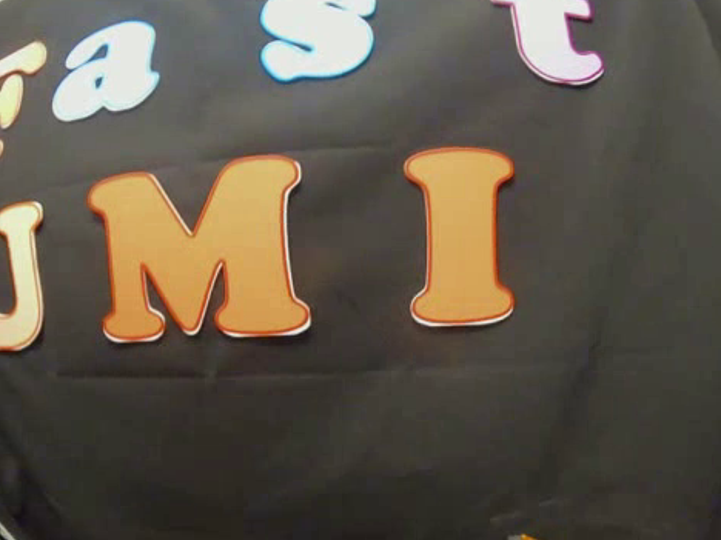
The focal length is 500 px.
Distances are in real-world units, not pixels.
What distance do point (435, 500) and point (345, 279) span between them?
48.3 cm

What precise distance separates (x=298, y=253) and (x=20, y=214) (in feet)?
1.96

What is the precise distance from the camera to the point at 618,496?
2.556 ft

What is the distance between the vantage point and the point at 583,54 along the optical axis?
2.577 feet

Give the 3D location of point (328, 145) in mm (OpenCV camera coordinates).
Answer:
(-52, -238, 811)

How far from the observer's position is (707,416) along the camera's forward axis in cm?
75.2

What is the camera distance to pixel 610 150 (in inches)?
30.89

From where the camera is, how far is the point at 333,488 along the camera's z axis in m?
0.82

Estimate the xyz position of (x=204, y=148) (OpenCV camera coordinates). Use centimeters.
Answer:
(-26.7, -24.9, 82.5)

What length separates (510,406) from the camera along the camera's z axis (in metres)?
0.80

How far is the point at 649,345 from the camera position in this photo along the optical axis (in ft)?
2.54

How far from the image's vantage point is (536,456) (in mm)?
799

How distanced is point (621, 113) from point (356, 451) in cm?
84.2

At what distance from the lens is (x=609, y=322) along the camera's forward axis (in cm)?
78.7

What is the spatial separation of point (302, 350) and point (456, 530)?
48.7 cm

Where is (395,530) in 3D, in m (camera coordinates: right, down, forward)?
(0.062, 0.549, 0.817)

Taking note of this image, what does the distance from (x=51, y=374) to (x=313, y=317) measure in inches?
22.71

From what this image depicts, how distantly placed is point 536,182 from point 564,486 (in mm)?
634
